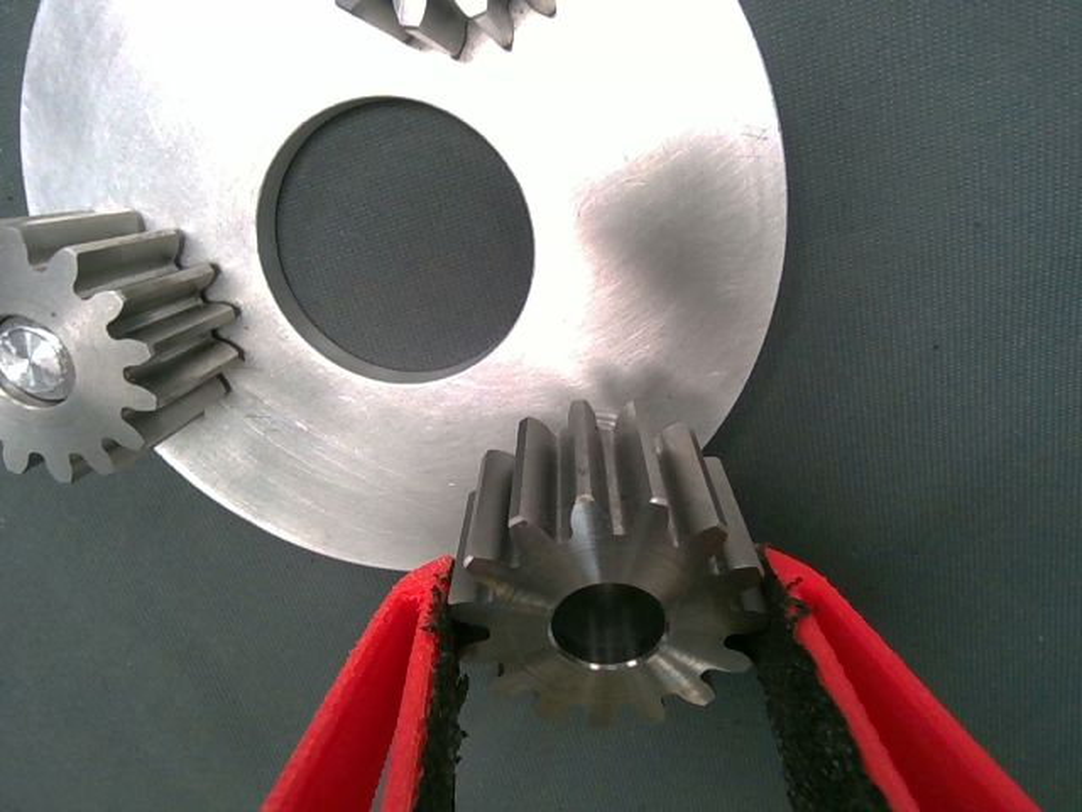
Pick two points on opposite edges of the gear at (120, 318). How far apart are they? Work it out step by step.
Actual span ≈ 4.3 cm
Edges: (120, 212), (120, 464)
Apparent span = 464 - 212 = 252 px
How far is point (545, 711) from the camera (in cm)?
9.2
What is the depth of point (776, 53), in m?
0.106
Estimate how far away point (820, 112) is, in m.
0.109
